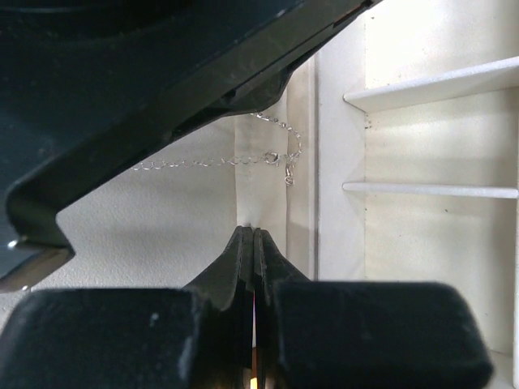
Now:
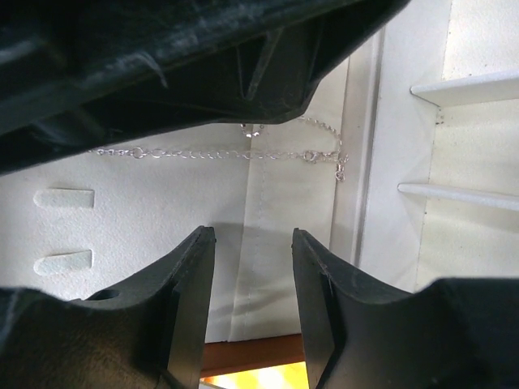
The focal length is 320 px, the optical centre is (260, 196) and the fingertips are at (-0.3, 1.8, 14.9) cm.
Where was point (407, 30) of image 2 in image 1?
[335, 45]
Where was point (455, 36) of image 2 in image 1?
[371, 51]
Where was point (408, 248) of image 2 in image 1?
[356, 244]
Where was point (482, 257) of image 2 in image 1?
[419, 243]
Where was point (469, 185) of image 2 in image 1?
[399, 180]
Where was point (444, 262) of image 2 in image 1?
[385, 255]
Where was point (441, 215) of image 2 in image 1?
[379, 211]
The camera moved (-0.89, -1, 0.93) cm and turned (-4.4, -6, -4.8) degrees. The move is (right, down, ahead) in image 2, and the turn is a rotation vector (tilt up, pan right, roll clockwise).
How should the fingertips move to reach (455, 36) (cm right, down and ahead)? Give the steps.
Same point in image 1: (371, 51)
Lens distortion: small
Without the rotation = (371, 51) rotated by (4.4, 6, 4.8) degrees = (430, 25)
Disparity in x = 430 − 455 = -25 px
Pixels from centre = 430 − 260 = 170 px
Depth = (focal length × move right − pixels from centre × move ahead) / disparity = (320 × (-0.89) − 170 × 0.93) / (-25) = (-284.8 − 158.1) / (-25) = -442.9 / (-25) = 17.7 cm
Right of the camera ≈ 11.0 cm
Down from the camera ≈ -9.0 cm
Offset = (right, down, depth) − fingertips = (11.0, -9.0, 17.7) − (-0.3, 1.8, 14.9) = (11.3, -10.8, 2.8) cm
Between the fingers? no
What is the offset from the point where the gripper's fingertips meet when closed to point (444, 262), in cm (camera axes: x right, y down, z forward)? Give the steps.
Same point in image 1: (385, 255)
Lens distortion: small
Without the rotation = (385, 255) rotated by (4.4, 6, 4.8) degrees = (419, 244)
Disparity in x = 419 − 444 = -25 px
Pixels from centre = 419 − 260 = 159 px
Depth = (focal length × move right − pixels from centre × move ahead) / disparity = (320 × (-0.89) − 159 × 0.93) / (-25) = (-284.8 − 147.87) / (-25) = -432.67 / (-25) = 17.3 cm
Right of the camera ≈ 10.1 cm
Down from the camera ≈ 3.7 cm
Offset = (right, down, depth) − fingertips = (10.1, 3.7, 17.3) − (-0.3, 1.8, 14.9) = (10.4, 1.9, 2.4) cm
Between the fingers? no
